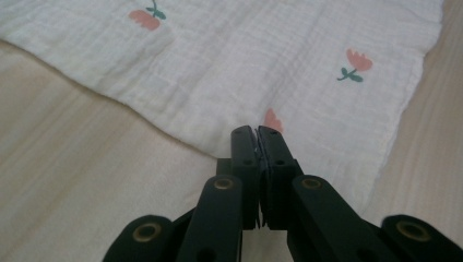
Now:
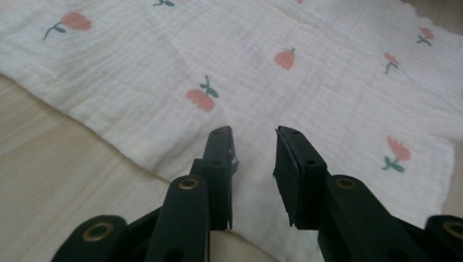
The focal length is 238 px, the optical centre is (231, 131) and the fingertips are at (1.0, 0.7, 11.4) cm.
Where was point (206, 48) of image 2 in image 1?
out of view
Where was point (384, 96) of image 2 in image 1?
[348, 10]
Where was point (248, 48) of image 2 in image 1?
out of view
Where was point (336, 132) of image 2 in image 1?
[294, 41]
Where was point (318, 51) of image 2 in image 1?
out of view
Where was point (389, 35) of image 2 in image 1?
out of view
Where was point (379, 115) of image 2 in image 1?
[340, 28]
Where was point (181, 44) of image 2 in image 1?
out of view
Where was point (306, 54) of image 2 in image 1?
out of view
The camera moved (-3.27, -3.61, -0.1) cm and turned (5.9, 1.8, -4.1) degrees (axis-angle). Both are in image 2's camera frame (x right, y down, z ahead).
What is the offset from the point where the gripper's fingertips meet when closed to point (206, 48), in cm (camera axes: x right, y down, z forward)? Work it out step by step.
In image 1: out of view, so can't triangulate
Depth by eye: about 16.6 cm
Right of the camera = (x - centre x) * depth / focal length = (206 - 231) * 16.6 / 238 = -1.7 cm
Down from the camera = (y - centre y) * depth / focal length = (48 - 131) * 16.6 / 238 = -5.8 cm
Offset = (right, down, depth) - fingertips = (-1.7, -5.8, 16.6) - (1.0, 0.7, 11.4) = (-2.7, -6.5, 5.2) cm
Between the fingers? no
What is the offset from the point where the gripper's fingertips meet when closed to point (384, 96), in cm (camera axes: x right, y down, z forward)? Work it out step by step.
In image 1: (348, 10)
Lens distortion: small
With the camera's turn undone = (348, 10) rotated by (-5.9, -1.8, 4.1) degrees = (341, 49)
Disparity in y = 49 - 96 = -47 px
Pixels from centre = 49 - 131 = -82 px
Depth = (focal length * move down - pixels from centre * move ahead) / disparity = (238 * (-3.61) - (-82) * (-0.1)) / (-47) = (-859.18 - 8.2) / (-47) = -867.38 / (-47) = 18.5 cm
Right of the camera: about 12.1 cm
Down from the camera: about -2.7 cm
Offset = (right, down, depth) - fingertips = (12.1, -2.7, 18.5) - (1.0, 0.7, 11.4) = (11.1, -3.4, 7.1) cm
Between the fingers? no
